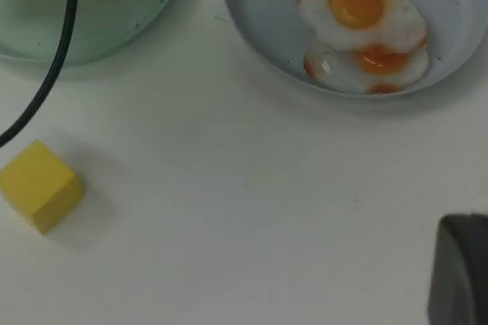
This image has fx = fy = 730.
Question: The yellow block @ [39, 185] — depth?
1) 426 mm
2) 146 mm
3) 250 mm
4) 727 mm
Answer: 1)

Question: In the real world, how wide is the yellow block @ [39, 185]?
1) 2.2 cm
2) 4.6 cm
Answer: 2)

